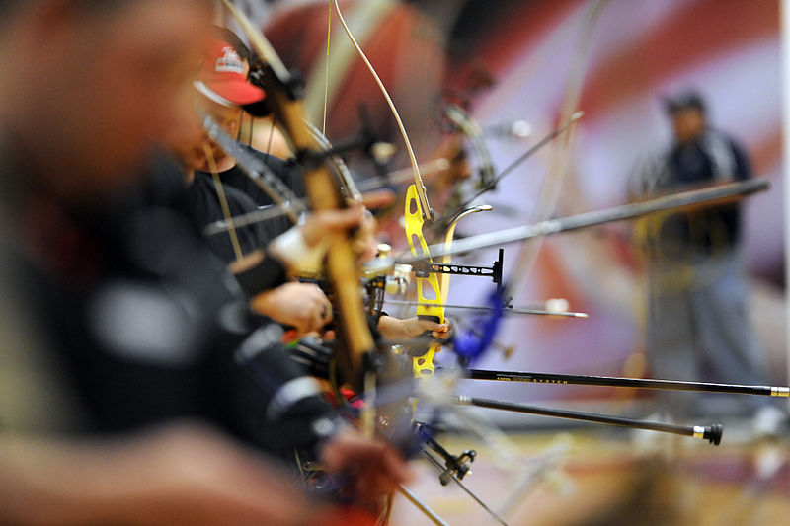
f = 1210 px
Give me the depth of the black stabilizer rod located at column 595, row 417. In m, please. 3.03
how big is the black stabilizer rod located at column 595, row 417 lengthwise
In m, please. 0.66
